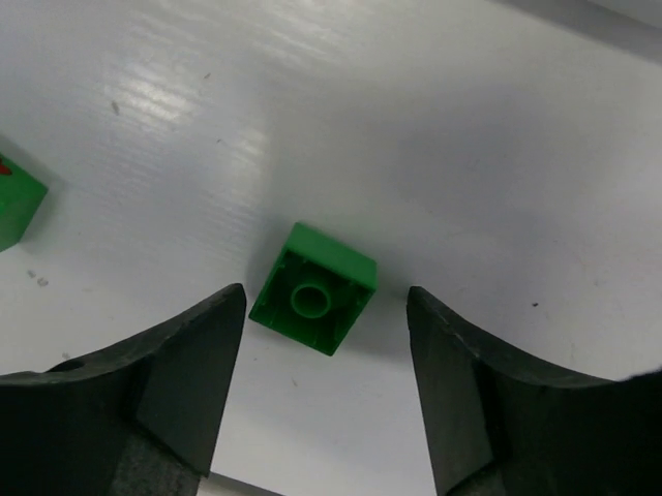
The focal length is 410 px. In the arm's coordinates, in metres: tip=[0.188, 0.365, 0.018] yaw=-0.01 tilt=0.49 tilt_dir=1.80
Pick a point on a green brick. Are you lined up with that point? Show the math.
Green brick: at (313, 288)
Going straight down, the gripper lands at: (325, 296)
Error right in the picture ≈ -0.002 m
Error up in the picture ≈ 0.009 m
Picture right, in the arm's axes = (cos(yaw), sin(yaw)) = (cos(-0.01), sin(-0.01)) = (1.000, -0.010)
Picture up, in the arm's axes = (-sin(yaw), cos(yaw)) = (0.010, 1.000)
Move = error right * picture right + error up * picture up = -0.002 * (1.000, -0.010) + 0.009 * (0.010, 1.000) = (-0.002, 0.009) m
New position = tip + move = (0.188, 0.365) + (-0.002, 0.009) = (0.186, 0.374) m
Length of the move = sqrt((-0.002)^2 + 0.009^2) = 0.009 m
Lined up (within 0.02 m)? 0.009 < 0.02, so yes
